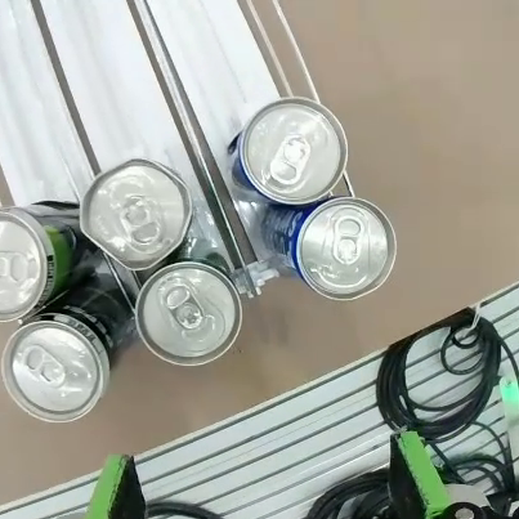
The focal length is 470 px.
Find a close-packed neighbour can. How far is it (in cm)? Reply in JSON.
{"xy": [336, 244], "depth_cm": 22.2}
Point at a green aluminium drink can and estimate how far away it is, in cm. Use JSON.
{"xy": [19, 256], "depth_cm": 19.3}
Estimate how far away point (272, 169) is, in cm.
20.9
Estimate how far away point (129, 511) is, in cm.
12.1
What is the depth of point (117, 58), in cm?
30.0
